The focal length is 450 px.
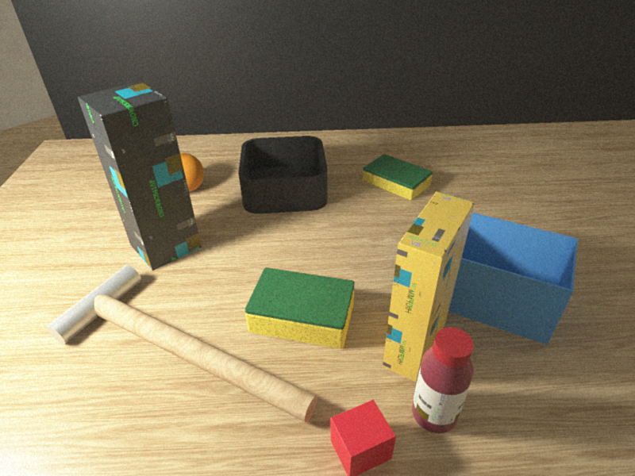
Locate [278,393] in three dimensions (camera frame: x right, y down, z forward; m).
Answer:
(-0.036, 0.144, 0.415)

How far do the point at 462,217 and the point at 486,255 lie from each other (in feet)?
0.644

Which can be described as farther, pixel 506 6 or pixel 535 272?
pixel 506 6

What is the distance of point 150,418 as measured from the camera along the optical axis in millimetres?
424

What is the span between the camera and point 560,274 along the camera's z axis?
0.521 metres

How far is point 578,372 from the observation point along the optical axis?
0.456 m

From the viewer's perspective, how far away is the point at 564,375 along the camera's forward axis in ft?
1.487

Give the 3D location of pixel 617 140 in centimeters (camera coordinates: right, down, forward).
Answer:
(57.0, -18.6, 85.1)

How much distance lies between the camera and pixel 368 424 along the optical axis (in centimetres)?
37.4

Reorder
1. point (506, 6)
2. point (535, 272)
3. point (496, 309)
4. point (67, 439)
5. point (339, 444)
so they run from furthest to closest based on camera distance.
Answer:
point (506, 6) > point (535, 272) > point (496, 309) > point (67, 439) > point (339, 444)

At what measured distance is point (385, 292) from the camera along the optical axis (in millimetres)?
548

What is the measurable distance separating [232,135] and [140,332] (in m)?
0.512

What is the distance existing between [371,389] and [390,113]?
0.699 meters

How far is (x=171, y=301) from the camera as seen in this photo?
0.542 m

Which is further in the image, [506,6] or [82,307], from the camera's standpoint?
[506,6]

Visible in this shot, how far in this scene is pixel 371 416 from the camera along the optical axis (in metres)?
0.380

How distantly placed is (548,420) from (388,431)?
16.3 cm

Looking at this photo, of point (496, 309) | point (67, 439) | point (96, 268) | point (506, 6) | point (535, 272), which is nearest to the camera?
point (67, 439)

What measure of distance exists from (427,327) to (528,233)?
0.677 ft

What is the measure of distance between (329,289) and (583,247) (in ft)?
1.200

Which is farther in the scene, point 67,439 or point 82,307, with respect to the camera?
point 82,307

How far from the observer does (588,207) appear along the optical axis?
26.80 inches

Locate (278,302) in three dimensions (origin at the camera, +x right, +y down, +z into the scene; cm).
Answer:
(-4.3, 7.0, 48.5)
